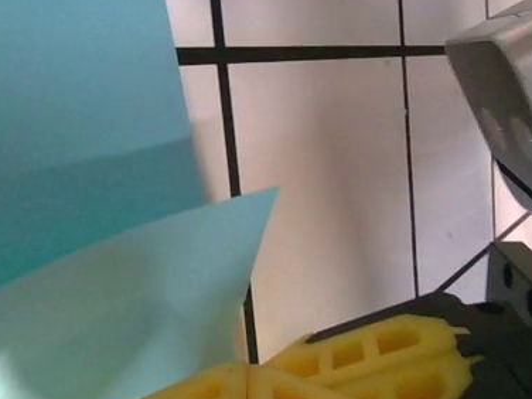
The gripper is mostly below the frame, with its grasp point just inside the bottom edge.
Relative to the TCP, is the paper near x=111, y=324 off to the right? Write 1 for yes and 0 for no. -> 0
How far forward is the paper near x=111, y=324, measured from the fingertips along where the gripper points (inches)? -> 0.7 in.
